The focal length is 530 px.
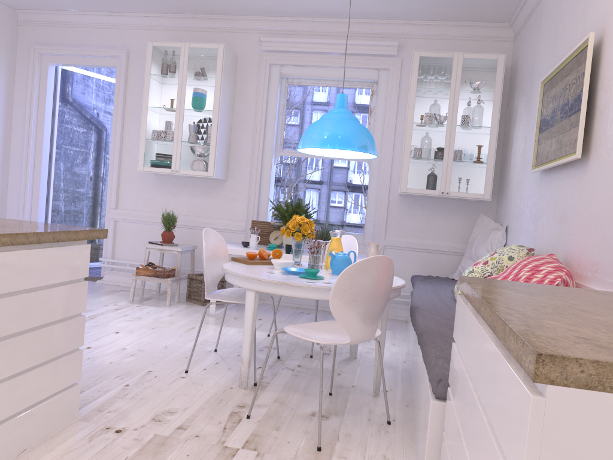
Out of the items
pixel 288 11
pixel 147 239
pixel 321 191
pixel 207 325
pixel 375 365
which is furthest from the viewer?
pixel 321 191

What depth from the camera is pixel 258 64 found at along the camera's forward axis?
5.52 m

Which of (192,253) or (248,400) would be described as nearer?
(248,400)

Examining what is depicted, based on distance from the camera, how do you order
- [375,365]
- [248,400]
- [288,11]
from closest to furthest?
[248,400] < [375,365] < [288,11]

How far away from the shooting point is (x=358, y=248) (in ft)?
17.7

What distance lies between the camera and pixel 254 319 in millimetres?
2898

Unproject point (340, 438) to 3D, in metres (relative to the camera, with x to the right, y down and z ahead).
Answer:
(0.15, 0.94, 2.40)

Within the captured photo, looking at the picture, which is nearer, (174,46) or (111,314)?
(111,314)

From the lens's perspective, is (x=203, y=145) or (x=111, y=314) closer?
(x=111, y=314)

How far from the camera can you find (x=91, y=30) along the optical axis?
19.1 ft

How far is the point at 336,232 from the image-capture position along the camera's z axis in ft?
11.3

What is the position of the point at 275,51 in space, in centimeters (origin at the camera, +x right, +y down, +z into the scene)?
(-32, -184, 548)

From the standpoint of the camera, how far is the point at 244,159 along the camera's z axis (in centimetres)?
557

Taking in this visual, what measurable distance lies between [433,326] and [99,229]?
169 centimetres

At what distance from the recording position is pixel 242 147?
557 cm

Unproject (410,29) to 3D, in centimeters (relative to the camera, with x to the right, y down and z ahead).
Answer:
(102, -198, 523)

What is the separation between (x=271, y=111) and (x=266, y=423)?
3735mm

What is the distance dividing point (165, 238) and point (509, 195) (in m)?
3.22

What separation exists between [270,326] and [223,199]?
1.71 meters

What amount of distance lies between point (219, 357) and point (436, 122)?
287cm

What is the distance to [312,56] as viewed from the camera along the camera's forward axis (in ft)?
17.7

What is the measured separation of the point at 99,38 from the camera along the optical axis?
5819 millimetres

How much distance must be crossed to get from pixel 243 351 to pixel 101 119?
4.85 m
